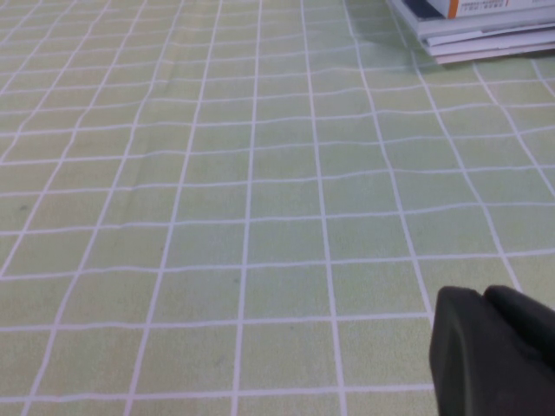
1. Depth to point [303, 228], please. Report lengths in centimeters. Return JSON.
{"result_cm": 31.9}
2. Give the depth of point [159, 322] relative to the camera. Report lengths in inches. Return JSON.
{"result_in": 11.0}
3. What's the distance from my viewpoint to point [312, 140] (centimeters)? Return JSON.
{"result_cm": 38.7}
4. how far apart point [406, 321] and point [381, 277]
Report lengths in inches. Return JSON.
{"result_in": 1.2}
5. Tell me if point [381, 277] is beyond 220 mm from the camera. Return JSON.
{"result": true}
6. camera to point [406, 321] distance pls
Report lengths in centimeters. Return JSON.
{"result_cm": 25.7}
